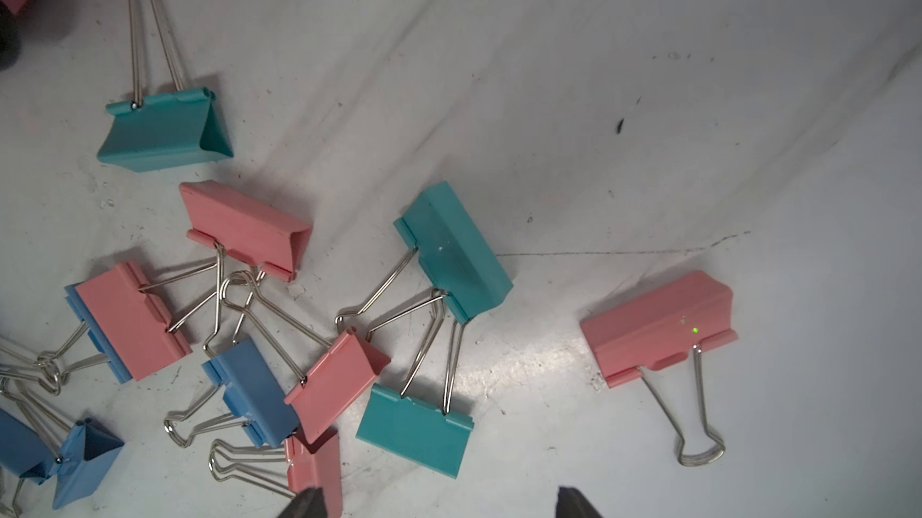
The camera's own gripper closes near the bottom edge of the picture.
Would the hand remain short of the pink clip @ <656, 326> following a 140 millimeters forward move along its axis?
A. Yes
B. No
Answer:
B
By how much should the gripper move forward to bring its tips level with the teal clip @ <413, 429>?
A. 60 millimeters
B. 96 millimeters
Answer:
A
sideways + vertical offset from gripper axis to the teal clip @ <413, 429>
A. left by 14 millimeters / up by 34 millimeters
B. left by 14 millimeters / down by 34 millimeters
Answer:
B
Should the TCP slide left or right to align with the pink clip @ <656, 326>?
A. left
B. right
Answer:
B
